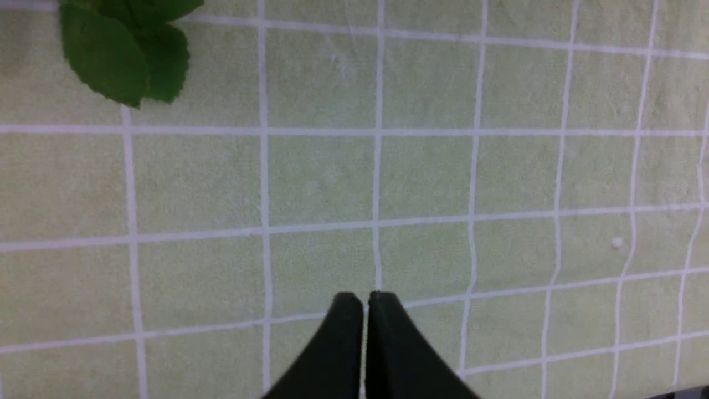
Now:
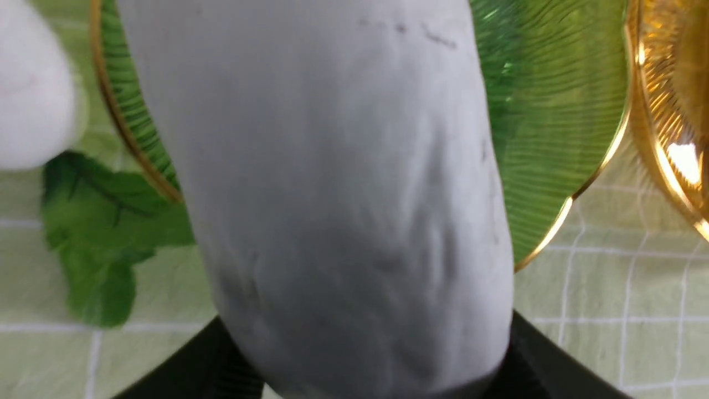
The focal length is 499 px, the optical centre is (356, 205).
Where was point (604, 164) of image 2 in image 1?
out of view
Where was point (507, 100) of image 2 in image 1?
out of view
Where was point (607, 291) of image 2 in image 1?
out of view
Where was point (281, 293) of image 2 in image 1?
moved
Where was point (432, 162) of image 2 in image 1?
out of view
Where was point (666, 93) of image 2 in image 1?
out of view
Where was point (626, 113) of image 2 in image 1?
out of view
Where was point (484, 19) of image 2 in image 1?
out of view
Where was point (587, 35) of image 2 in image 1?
out of view
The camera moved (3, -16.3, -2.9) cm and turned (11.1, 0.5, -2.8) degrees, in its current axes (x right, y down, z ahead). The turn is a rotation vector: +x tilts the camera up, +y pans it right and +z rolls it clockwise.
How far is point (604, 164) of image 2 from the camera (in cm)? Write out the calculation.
In image 1: out of view, so can't triangulate
Depth ≈ 24.7 cm
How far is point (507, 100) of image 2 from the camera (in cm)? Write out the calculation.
In image 1: out of view, so can't triangulate
Depth ≈ 27.2 cm
